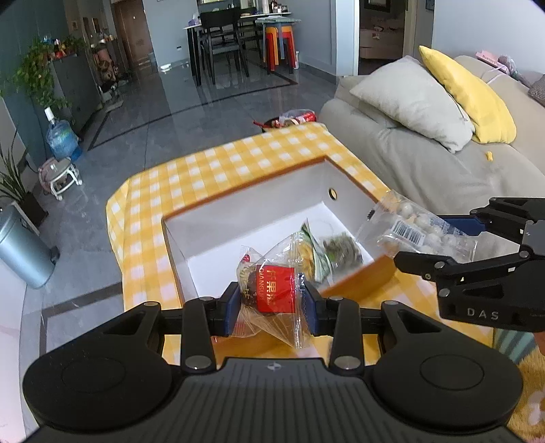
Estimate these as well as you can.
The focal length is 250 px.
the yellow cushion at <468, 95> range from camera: 590 mm
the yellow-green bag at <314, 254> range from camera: 335 mm
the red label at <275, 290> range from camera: 131 mm
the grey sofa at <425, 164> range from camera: 605 mm
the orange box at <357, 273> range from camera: 270 mm
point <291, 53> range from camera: 2295 mm
